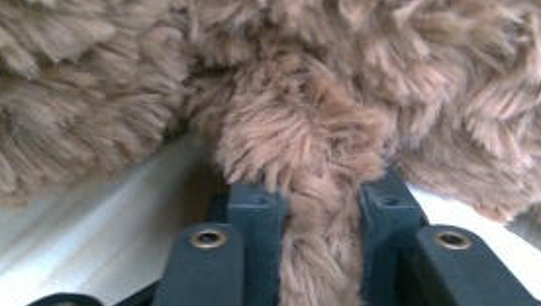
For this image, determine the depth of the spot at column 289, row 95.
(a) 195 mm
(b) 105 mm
b
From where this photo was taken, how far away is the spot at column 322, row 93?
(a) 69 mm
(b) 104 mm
b
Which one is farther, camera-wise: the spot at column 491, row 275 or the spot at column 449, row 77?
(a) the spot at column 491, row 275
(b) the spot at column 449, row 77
b
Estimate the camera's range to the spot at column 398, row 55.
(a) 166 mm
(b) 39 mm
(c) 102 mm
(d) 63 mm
c
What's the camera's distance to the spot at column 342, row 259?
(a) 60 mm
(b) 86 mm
b
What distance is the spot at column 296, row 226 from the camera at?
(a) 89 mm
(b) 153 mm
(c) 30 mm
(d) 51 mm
a
